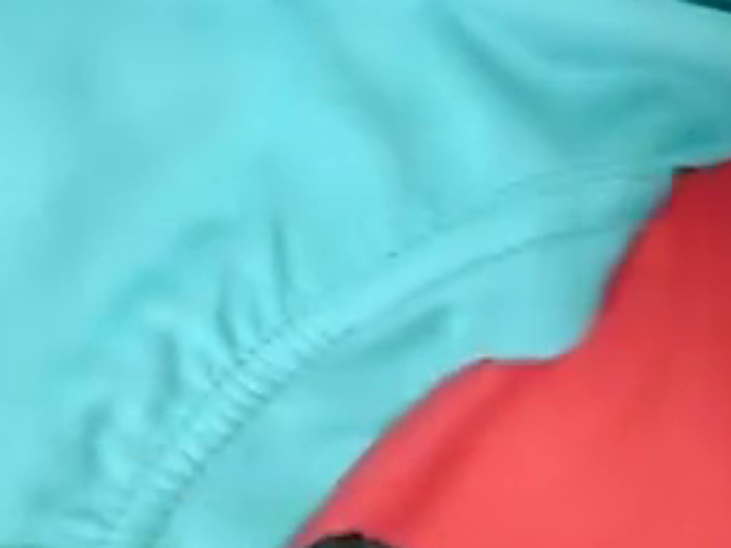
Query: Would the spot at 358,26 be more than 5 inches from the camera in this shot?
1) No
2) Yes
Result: 2
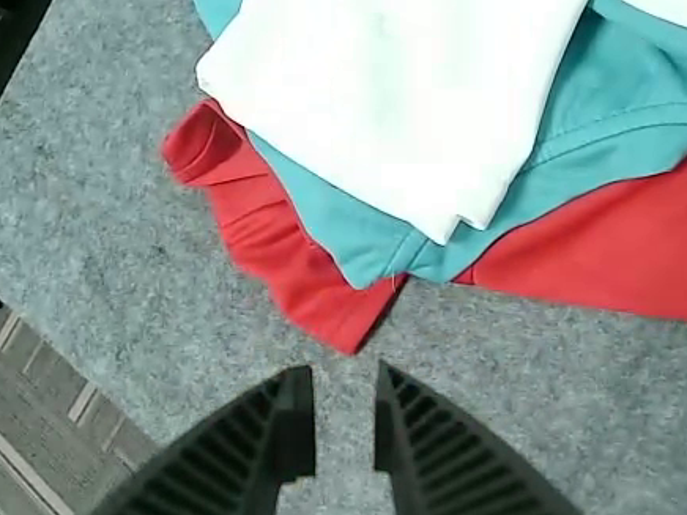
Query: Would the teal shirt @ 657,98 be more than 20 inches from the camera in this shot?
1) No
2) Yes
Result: 1
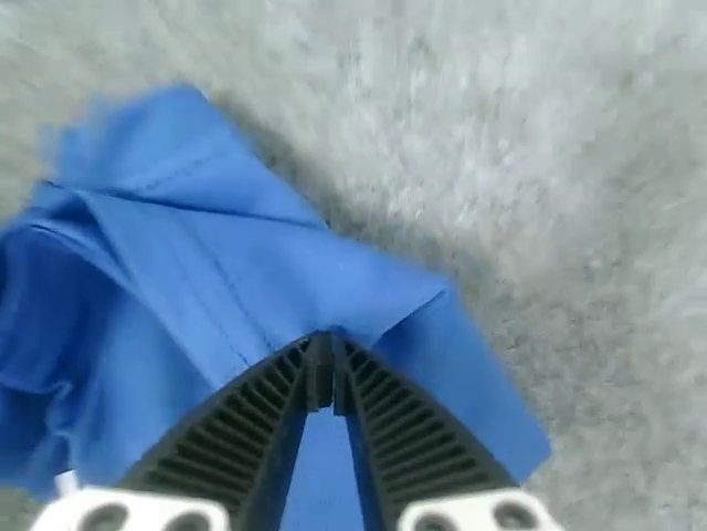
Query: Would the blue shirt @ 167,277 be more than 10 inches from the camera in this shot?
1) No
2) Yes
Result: 1
